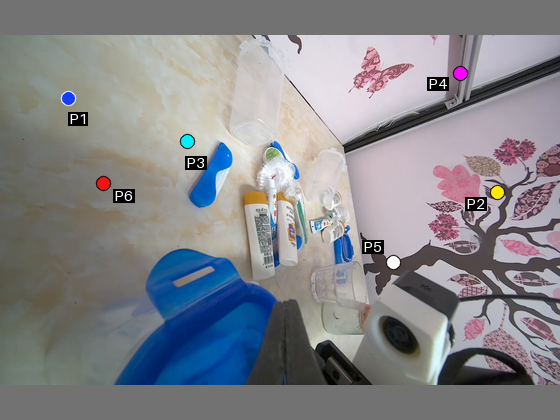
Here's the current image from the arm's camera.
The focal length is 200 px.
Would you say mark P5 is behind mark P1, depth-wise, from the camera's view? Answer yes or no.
Yes
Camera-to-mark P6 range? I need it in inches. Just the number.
6.6
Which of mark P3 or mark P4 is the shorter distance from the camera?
mark P3
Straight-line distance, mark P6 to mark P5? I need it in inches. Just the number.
33.6
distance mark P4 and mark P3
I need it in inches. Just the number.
32.0
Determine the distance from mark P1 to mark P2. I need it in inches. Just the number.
38.1
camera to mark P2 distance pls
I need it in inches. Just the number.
24.2
